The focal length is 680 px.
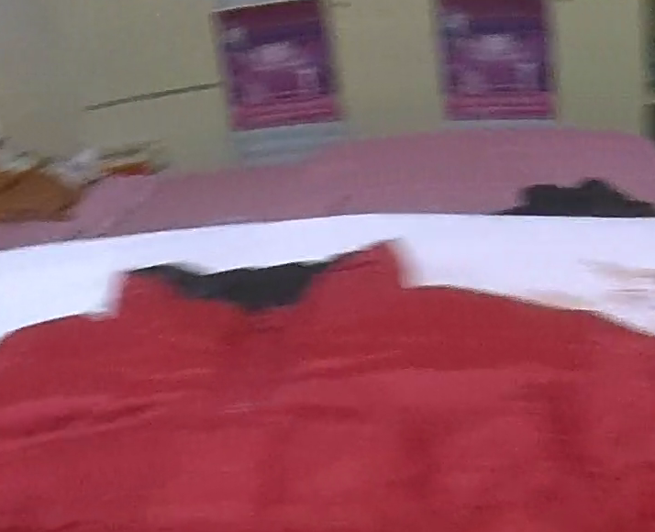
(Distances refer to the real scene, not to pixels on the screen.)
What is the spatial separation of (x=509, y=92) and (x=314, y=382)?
2.200m

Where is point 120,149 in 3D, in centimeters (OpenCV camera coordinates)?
(-75.5, -45.8, 248.1)

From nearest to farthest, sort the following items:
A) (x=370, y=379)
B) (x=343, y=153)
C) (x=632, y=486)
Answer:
(x=632, y=486), (x=370, y=379), (x=343, y=153)

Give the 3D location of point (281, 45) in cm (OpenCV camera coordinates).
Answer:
(-14.5, -78.3, 233.0)

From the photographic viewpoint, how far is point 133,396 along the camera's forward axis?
31.5cm

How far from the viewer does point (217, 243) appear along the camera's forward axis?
53.8 centimetres

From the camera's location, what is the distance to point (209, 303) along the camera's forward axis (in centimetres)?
40.3

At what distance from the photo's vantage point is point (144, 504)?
249mm

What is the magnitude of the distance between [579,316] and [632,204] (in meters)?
0.846

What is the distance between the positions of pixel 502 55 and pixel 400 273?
2.082 m

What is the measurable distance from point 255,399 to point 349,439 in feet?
0.178

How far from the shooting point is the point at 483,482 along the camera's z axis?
0.245 metres

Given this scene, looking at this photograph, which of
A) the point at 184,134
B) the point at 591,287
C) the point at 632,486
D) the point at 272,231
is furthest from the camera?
the point at 184,134

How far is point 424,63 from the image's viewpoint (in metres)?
2.303

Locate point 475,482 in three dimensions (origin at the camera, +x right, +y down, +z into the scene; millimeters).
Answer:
(57, 79, 245)

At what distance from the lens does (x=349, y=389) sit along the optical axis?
303 millimetres

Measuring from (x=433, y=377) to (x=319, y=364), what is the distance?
55 mm

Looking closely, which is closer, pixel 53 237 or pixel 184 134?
pixel 53 237

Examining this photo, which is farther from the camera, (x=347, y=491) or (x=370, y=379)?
(x=370, y=379)

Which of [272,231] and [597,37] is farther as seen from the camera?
[597,37]

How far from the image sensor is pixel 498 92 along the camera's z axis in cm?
231.0

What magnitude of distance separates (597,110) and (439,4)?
0.652 metres

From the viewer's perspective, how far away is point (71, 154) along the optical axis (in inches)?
93.06
